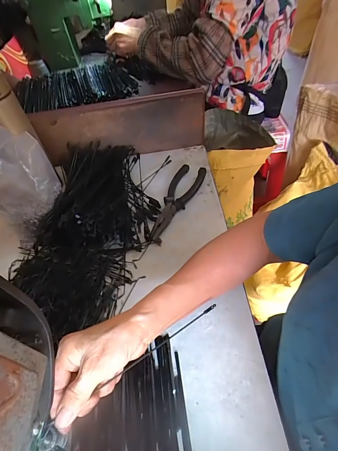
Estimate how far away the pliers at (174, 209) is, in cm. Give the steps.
Edges: (201, 167), (151, 242)
Physical size parallel to the image plane ≈ 16.3 cm
Size in pixels = sqrt((201 - 151)^2 + (242 - 167)^2) = 90 px
Focal length ≈ 270 px
Depth = focal length * physical size / size in pixels = 270 * 16.3 / 90 = 48.9 cm
